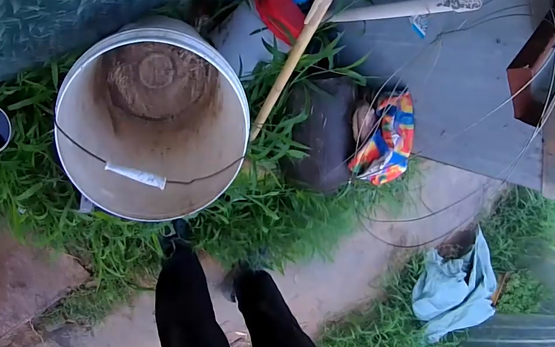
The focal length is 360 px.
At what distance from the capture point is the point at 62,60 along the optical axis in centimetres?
60.0

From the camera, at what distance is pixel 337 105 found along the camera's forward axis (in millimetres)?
883

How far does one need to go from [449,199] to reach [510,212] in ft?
1.925

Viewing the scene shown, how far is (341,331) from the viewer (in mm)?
1426

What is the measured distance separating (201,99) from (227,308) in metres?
0.756

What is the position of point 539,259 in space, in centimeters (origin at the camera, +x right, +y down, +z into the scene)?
(154.1, 60.0, 171.5)

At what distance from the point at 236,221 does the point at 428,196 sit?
3.045ft

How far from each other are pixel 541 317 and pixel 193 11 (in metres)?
2.086

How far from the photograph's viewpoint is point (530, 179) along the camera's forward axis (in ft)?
2.172

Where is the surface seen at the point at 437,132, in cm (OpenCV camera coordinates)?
(39.7, -9.3, 83.4)

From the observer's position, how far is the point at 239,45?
29.39 inches

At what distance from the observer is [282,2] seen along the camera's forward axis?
732 millimetres

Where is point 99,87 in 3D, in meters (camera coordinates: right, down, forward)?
(-0.396, -0.174, 0.712)

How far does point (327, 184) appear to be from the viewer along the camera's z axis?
0.990 meters

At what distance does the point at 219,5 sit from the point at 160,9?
15.2 cm

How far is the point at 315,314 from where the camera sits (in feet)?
4.700

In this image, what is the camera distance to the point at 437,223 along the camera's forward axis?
1.621 metres
